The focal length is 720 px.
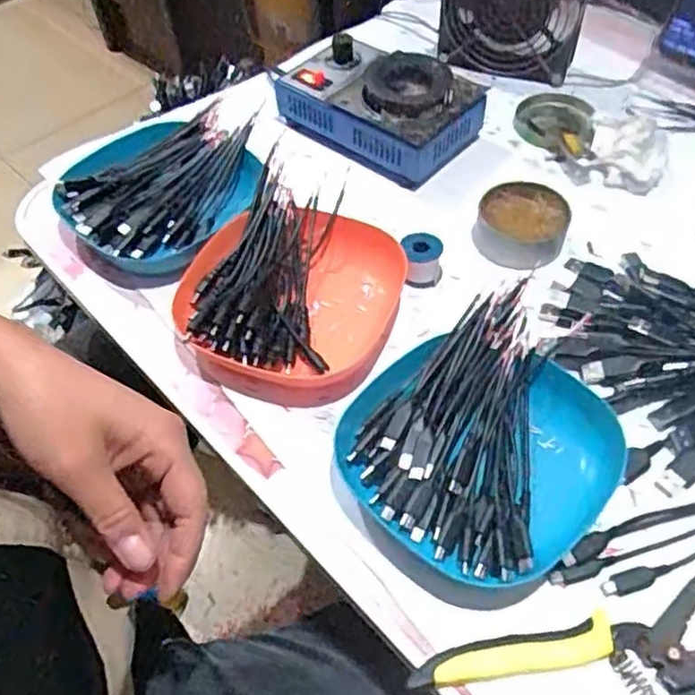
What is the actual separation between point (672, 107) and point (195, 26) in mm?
1018

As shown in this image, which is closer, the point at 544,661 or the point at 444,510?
the point at 544,661

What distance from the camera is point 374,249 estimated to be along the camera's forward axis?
1.598ft

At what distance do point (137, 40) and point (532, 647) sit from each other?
1.544 meters

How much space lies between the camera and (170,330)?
0.485 metres

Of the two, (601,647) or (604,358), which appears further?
(604,358)

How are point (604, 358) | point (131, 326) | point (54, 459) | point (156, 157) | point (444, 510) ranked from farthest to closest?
1. point (156, 157)
2. point (131, 326)
3. point (604, 358)
4. point (444, 510)
5. point (54, 459)

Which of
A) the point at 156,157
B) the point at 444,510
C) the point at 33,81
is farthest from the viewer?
the point at 33,81

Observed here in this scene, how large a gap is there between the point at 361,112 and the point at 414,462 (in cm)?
29.4

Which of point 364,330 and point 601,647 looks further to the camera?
point 364,330

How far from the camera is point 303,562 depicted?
0.907 metres

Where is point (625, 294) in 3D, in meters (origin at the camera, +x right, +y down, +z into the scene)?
(0.184, -0.035, 0.472)

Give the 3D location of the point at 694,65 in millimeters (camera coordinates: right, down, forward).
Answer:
(300, -243, 620)

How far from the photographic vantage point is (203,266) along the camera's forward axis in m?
0.506

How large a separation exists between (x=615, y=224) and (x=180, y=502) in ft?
1.211

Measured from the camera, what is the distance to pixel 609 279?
1.582 feet

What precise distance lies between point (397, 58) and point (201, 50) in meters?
0.972

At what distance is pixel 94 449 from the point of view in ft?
1.101

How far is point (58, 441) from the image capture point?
33.2 cm

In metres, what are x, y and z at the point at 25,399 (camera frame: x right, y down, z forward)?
(-0.150, 0.024, 0.334)

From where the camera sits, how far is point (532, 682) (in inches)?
13.23

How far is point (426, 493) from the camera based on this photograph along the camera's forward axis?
382 mm

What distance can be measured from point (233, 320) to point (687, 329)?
291 mm
